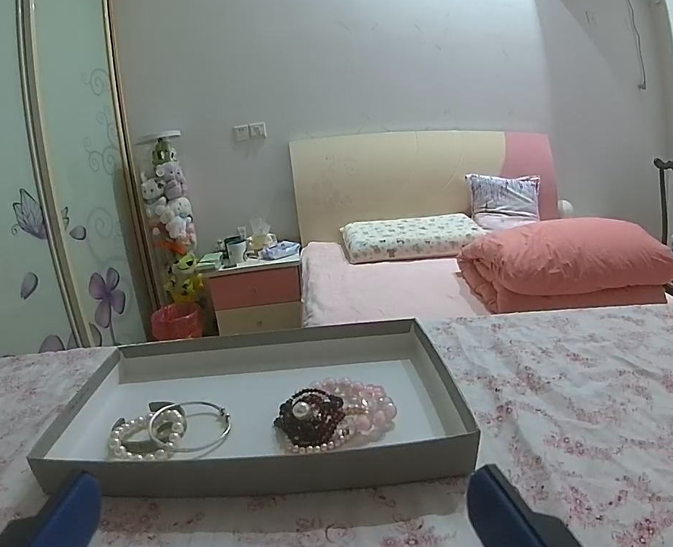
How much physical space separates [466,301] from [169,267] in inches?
61.31

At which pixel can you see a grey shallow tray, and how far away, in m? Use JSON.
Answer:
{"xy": [258, 479], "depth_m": 0.258}

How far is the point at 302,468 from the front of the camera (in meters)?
0.257

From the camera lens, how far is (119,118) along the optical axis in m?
2.157

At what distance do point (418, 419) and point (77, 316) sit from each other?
5.430 feet

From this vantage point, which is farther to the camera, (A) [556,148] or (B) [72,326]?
(A) [556,148]

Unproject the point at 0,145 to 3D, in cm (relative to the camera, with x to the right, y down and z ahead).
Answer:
(-111.8, -50.3, 116.8)

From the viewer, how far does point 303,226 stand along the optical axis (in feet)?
7.741

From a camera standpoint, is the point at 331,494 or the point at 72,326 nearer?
the point at 331,494

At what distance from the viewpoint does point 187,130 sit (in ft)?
7.422

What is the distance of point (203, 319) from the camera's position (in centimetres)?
226.0

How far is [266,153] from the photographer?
7.639ft

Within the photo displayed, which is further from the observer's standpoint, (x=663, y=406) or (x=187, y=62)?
(x=187, y=62)

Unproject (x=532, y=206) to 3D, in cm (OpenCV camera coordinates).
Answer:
(107.4, -39.6, 227.4)

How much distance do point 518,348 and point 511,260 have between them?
34.17 inches

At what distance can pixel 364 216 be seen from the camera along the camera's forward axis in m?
2.365

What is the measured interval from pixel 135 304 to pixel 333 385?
2098mm

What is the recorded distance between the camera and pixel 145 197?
6.986ft
